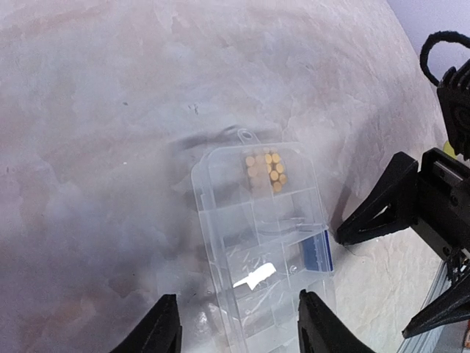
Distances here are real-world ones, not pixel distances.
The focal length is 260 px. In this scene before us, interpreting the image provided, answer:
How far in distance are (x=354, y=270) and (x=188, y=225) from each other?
0.450ft

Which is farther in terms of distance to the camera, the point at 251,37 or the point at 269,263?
the point at 251,37

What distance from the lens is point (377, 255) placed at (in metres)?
0.198

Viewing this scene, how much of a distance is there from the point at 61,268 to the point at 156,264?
0.044m

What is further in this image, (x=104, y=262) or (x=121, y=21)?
(x=121, y=21)

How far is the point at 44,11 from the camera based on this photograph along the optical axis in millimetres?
95

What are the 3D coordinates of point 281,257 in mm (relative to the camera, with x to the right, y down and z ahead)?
(27, 47, 145)

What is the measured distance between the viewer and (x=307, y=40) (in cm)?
19.9

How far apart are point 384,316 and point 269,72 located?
238 millimetres

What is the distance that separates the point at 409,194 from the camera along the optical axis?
15.2cm

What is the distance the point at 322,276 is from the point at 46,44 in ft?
0.703

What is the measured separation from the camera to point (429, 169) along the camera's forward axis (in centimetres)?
15.6

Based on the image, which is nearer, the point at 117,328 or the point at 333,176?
the point at 117,328

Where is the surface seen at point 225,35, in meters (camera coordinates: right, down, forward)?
(-0.007, -0.092, 0.153)

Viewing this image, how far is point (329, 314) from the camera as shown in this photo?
0.238ft

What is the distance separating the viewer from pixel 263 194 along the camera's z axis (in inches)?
5.73

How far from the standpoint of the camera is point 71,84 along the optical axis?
10.1 centimetres
